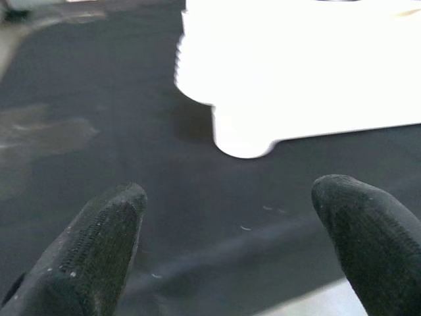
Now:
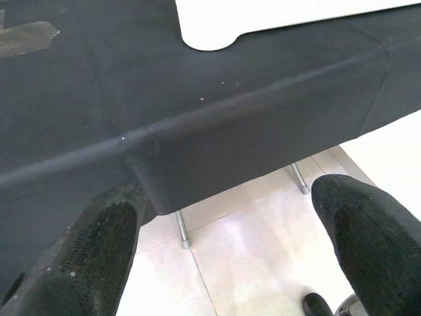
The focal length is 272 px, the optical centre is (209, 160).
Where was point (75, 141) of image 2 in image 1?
hidden
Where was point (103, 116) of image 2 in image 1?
hidden
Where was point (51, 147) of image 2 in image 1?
hidden
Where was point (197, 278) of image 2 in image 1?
out of view
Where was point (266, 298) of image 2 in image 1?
out of view
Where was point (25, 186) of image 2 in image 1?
out of view
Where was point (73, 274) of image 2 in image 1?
on the gripper
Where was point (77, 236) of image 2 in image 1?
on the gripper
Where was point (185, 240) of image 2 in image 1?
out of view
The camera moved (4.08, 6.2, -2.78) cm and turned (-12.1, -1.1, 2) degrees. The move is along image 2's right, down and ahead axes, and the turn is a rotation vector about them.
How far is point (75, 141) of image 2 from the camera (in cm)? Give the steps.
In image 1: hidden, so can't triangulate
Depth ~ 21.3 cm
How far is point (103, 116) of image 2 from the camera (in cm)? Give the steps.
In image 1: hidden, so can't triangulate
Depth ~ 22.6 cm
